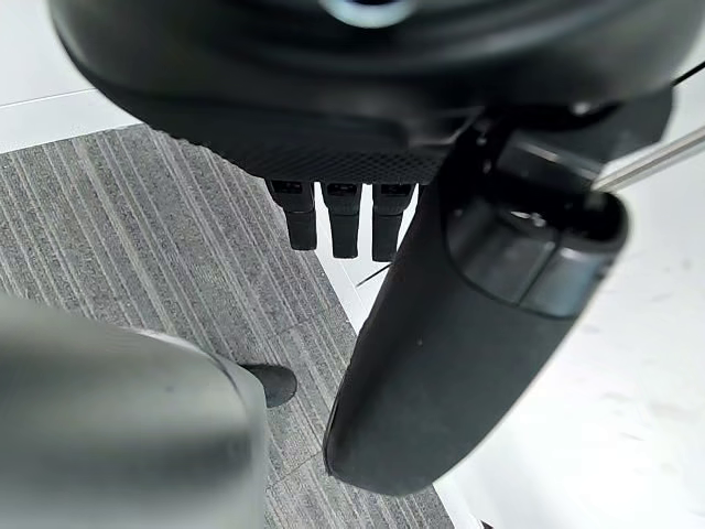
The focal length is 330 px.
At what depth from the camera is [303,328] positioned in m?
0.595

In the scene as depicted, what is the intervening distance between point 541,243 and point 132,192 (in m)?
0.675

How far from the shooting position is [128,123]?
0.528m

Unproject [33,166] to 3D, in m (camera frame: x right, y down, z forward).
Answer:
(-0.529, -0.178, 0.507)

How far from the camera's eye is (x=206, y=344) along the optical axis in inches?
21.15

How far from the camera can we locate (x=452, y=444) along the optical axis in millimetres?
64

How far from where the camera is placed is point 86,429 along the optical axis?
12.5cm

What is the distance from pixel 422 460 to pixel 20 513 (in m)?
0.135

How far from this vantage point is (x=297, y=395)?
0.567 m

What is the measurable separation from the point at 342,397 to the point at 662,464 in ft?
0.943

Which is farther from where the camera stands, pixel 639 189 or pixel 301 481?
pixel 301 481

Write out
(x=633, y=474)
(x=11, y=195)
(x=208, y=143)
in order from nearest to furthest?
1. (x=208, y=143)
2. (x=633, y=474)
3. (x=11, y=195)

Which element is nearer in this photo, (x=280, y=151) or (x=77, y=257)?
(x=280, y=151)

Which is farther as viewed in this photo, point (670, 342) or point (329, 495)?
point (329, 495)

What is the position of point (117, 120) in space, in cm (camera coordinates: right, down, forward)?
(-39.5, -25.0, 51.3)

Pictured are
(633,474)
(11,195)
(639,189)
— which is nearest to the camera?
(639,189)

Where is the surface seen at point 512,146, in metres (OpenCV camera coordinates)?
(0.019, -0.018, 0.044)

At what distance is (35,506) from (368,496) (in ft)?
1.842

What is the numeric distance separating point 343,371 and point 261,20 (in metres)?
0.598

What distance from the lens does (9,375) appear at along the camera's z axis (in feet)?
0.396

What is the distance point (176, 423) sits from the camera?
0.158 m

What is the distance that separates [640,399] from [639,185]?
0.484 ft

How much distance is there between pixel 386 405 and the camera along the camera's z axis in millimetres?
61
